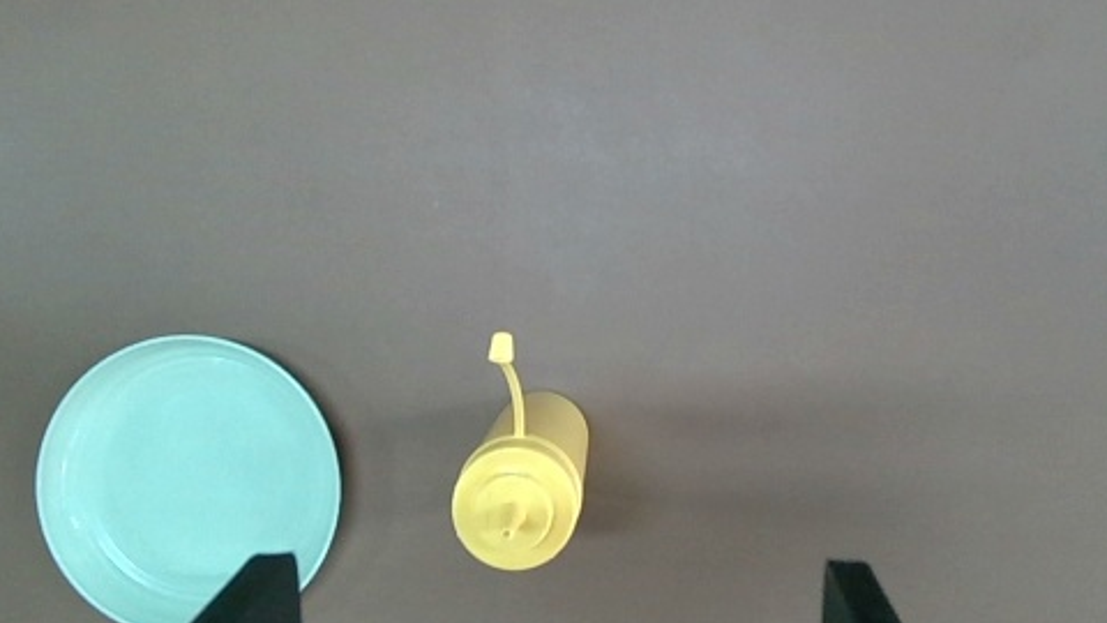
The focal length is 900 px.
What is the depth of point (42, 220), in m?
0.60
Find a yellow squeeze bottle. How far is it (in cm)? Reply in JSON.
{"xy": [517, 494], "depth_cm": 42.5}
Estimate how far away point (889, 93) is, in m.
0.59
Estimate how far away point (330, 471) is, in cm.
58.2
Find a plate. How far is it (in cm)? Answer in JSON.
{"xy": [190, 462], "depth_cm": 59.1}
